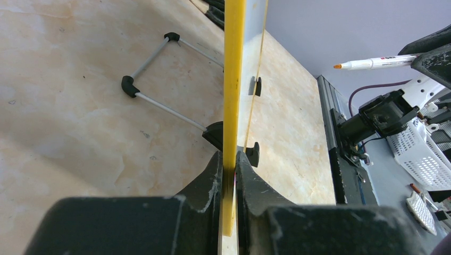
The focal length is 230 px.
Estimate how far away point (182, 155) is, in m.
0.238
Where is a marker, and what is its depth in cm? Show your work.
Position in the image: (385, 62)
Endpoints: (333, 67), (414, 59)
Apparent size = sqrt((414 - 333)**2 + (67 - 59)**2) = 81 px
Actual size ~ 7.5 cm
Depth = focal length * actual size / apparent size = 230 * 7.5 / 81 = 21.3 cm
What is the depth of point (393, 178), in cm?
66.8
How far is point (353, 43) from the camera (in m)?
0.748
